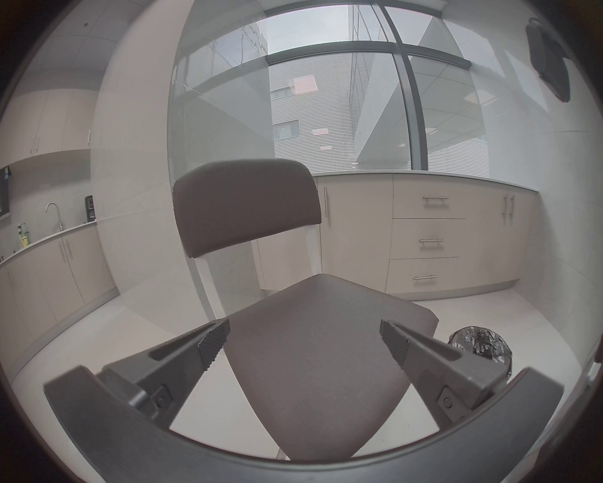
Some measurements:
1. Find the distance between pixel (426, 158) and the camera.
952 mm.
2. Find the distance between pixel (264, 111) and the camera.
1026 mm.
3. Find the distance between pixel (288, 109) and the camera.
1266 mm.
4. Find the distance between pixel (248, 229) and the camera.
369 mm.
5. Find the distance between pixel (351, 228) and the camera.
820 mm.
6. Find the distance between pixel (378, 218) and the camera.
774 mm.
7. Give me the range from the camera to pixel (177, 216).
277 mm.
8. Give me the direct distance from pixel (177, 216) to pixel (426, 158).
1483 mm.
